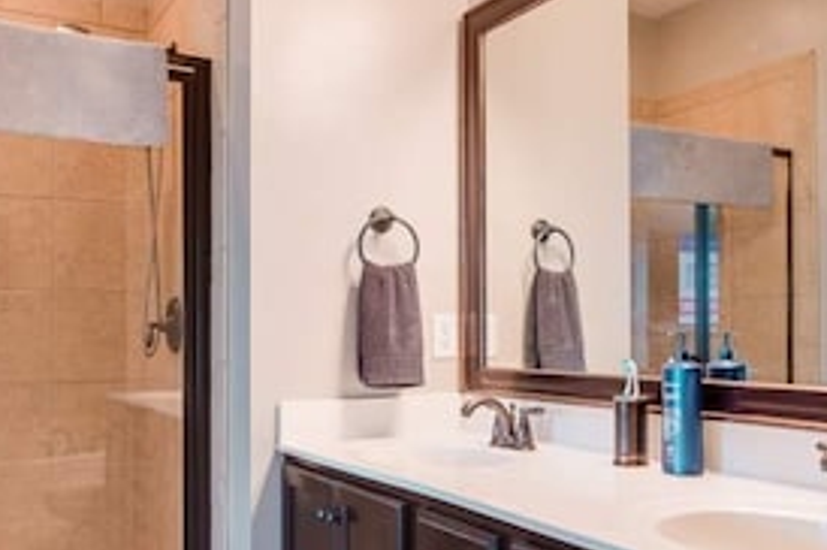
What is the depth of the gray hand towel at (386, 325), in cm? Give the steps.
Edges: (390, 263), (390, 389)
Real size ≈ 32.1 cm
Apparent size = 389 − 263 = 126 px
Focal length ≈ 900 px
Distance = focal length × real size ÷ apparent size = 900 × 32.1 ÷ 126 = 229.3 cm
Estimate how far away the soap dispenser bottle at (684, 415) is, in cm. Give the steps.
Edges: (683, 336), (682, 476)
Real size ≈ 26.4 cm
Apparent size = √((683 − 682)² + (476 − 336)²) = 140 px
Distance = focal length × real size ÷ apparent size = 900 × 26.4 ÷ 140 = 169.7 cm
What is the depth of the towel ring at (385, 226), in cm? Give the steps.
Edges: (356, 239), (420, 239)
Real size ≈ 16.8 cm
Apparent size = 420 − 356 = 64 px
Distance = focal length × real size ÷ apparent size = 900 × 16.8 ÷ 64 = 236.2 cm
